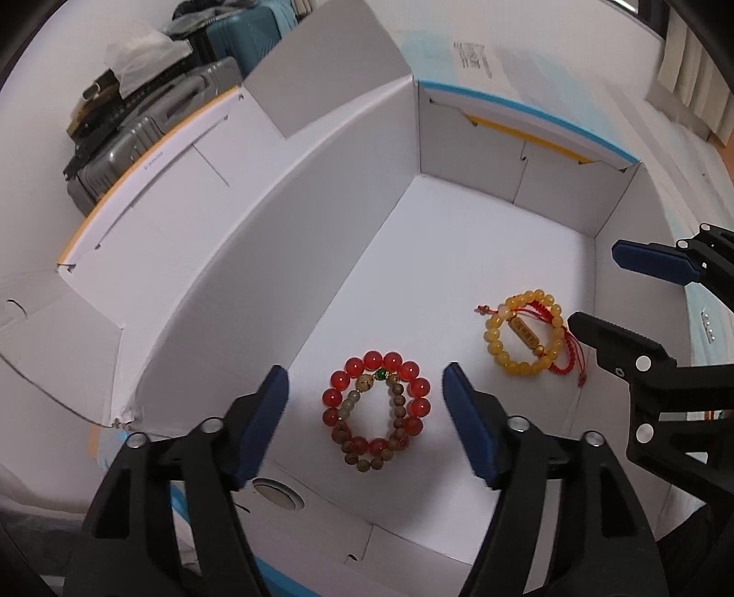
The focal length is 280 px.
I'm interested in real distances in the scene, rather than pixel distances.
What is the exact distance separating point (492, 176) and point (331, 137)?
7.26 inches

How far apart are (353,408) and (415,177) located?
0.818 ft

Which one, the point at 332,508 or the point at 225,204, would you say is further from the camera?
the point at 225,204

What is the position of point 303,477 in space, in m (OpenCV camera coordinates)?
(-0.044, 0.124, 0.168)

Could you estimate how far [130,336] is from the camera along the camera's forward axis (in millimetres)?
227

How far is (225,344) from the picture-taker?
5.47 inches

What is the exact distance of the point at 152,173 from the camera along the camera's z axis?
23.3cm

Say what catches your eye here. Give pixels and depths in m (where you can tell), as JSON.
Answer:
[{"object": "white cardboard box", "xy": [459, 257], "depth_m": 0.239}, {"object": "red bead bracelet", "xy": [415, 384]}, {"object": "brown bead bracelet", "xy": [398, 413]}]

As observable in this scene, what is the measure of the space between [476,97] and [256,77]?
0.284 m

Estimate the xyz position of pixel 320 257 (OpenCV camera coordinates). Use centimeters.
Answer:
(-3.1, -3.1, 19.4)

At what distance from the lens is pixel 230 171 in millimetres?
307

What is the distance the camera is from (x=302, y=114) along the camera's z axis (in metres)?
0.301

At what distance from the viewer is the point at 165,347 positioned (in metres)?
0.101

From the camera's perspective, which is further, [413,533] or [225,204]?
[225,204]

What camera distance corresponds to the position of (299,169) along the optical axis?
14.0cm

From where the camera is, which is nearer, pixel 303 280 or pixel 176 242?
pixel 303 280

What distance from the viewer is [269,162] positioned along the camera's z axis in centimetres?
33.5

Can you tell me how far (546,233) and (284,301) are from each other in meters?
0.257
